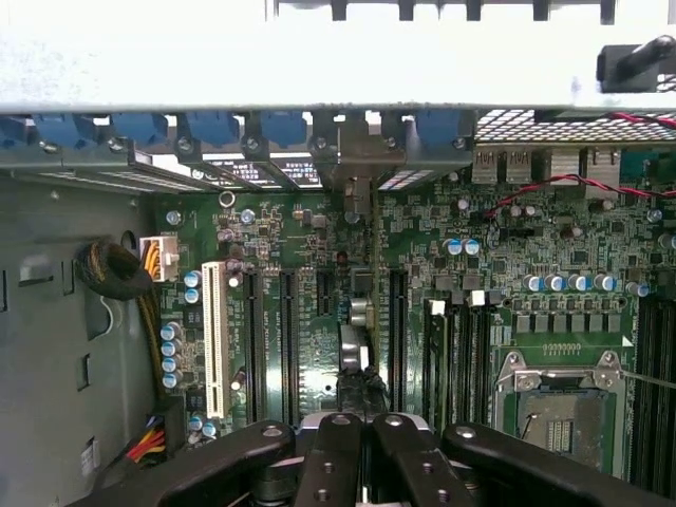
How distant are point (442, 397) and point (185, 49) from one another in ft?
0.719

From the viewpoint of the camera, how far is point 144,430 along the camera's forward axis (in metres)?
0.212

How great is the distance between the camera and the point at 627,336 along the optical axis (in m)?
0.238

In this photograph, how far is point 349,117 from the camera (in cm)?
12.1

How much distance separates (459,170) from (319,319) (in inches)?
4.48

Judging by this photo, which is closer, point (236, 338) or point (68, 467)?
point (68, 467)

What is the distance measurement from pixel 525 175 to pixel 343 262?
10.6 cm

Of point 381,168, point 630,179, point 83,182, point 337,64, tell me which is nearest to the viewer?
point 337,64

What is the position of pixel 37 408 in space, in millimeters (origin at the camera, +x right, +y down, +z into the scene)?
(-111, 56, 152)

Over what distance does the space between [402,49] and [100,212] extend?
0.167 meters

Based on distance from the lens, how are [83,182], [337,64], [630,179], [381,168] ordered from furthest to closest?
1. [630,179]
2. [83,182]
3. [381,168]
4. [337,64]

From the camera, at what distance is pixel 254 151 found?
12.4cm

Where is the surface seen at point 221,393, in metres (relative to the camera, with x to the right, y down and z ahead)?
(-0.063, 0.074, 0.227)

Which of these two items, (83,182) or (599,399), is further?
(599,399)

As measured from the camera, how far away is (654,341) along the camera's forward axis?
0.237 m

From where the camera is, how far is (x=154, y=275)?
21.1 centimetres

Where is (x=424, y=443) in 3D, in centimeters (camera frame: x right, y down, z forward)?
(2.0, 4.3, 9.6)

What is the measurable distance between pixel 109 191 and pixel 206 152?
10.2 centimetres

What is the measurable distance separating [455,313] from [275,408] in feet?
0.380

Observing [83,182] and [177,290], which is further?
[177,290]

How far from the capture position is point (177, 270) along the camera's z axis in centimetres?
23.4

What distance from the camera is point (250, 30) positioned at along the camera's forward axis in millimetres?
79

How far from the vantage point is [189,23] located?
7.9 centimetres
